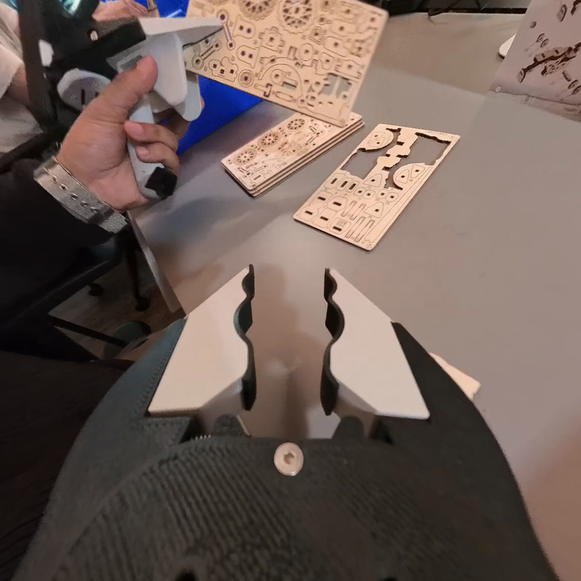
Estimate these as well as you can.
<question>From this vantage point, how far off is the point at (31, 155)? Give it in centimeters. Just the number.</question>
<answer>63.1</answer>
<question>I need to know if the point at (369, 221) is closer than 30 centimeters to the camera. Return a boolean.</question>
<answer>True</answer>
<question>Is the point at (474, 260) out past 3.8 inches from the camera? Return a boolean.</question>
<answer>True</answer>
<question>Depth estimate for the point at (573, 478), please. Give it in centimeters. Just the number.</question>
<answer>11.7</answer>
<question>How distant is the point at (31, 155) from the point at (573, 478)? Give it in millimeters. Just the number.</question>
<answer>1051</answer>
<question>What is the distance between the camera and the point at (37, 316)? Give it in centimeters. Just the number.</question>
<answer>27.8</answer>
